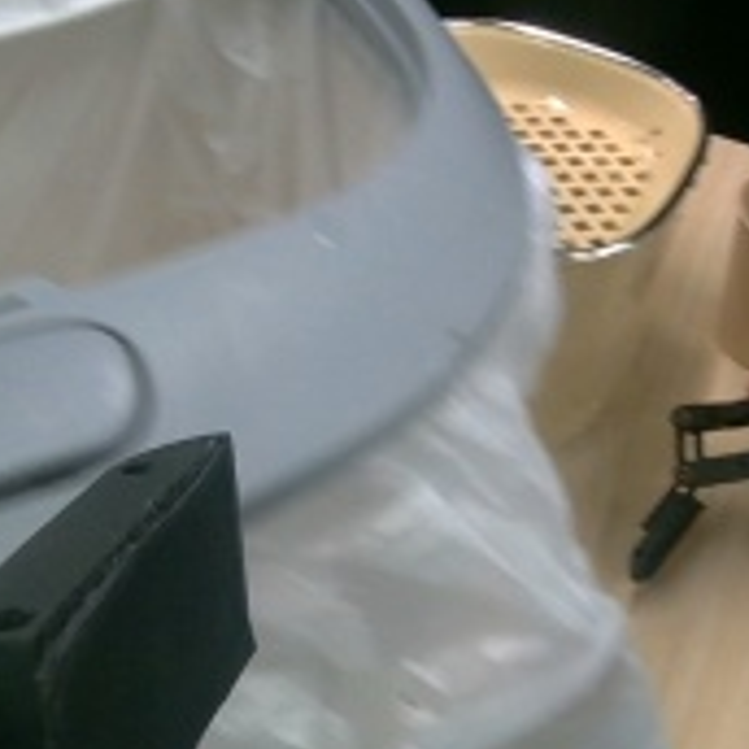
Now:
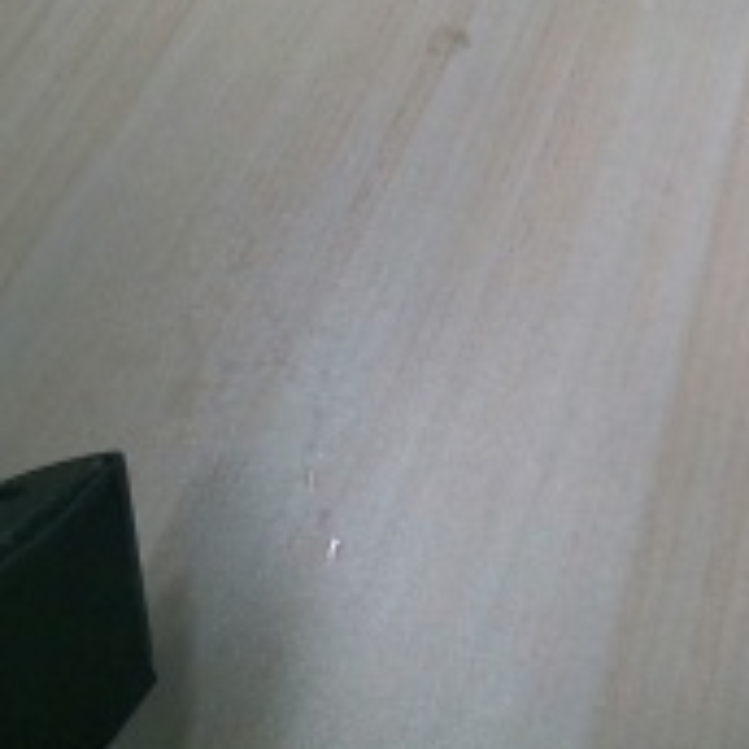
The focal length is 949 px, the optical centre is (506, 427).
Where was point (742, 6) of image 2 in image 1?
out of view
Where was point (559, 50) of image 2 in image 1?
[683, 733]
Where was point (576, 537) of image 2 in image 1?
out of view
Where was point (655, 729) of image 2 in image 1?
out of view
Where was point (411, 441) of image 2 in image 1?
out of view
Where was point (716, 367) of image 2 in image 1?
out of view
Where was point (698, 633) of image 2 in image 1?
out of view
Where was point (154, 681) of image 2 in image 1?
on the gripper
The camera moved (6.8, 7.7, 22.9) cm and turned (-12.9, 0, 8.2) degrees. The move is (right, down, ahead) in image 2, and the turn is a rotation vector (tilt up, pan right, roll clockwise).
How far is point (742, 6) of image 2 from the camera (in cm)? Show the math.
Match in image 1: out of view, so can't triangulate
Depth ≈ 14.1 cm
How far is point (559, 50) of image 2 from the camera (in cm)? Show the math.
Match in image 1: (683, 733)
Lens distortion: small
Corrected for the turn = (683, 733) rotated by (12.9, 0, -8.2) degrees = (701, 484)
Shift in y = 484 − 50 = 434 px
Pixels from centre = 484 − 427 = 57 px
Depth = (focal length × move down − pixels from centre × move ahead) ÷ shift = (949 × 7.7 − 57 × 22.9) ÷ 434 = (7307.3 − 1305.3) ÷ 434 = 6002 ÷ 434 = 13.8 cm
